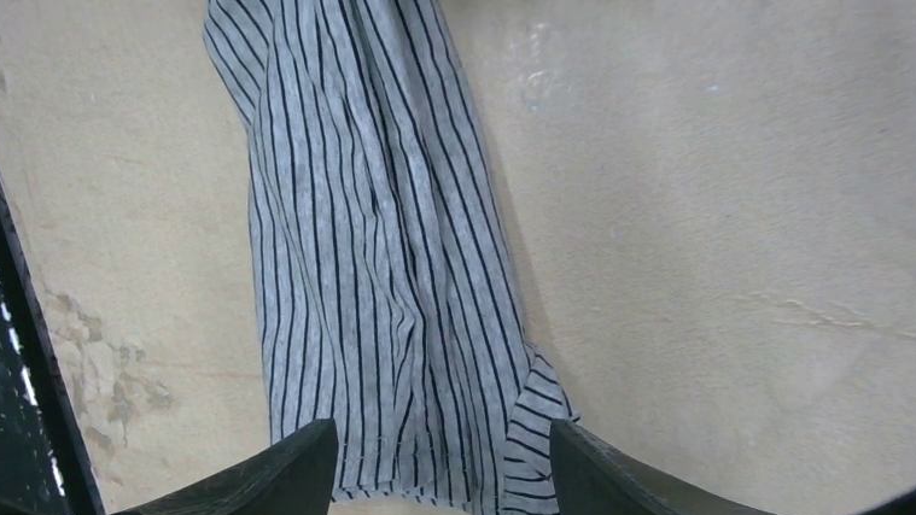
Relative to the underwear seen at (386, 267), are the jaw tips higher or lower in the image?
The jaw tips are lower in the image.

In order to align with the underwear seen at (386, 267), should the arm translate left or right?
Left.

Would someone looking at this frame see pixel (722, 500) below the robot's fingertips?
Yes.

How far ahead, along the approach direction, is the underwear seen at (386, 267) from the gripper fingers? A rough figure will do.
The underwear seen at (386, 267) is 2 inches ahead.

